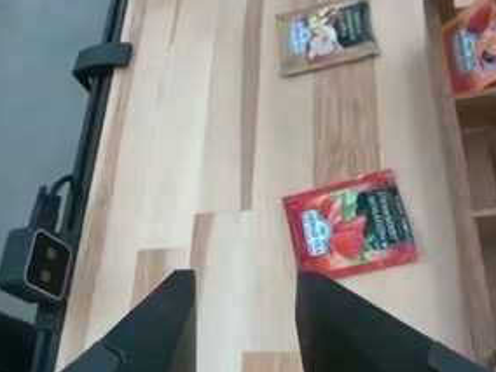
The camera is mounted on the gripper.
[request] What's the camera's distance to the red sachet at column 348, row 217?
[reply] Roughly 37.2 centimetres
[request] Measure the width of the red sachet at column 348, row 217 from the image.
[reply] Roughly 7.3 centimetres
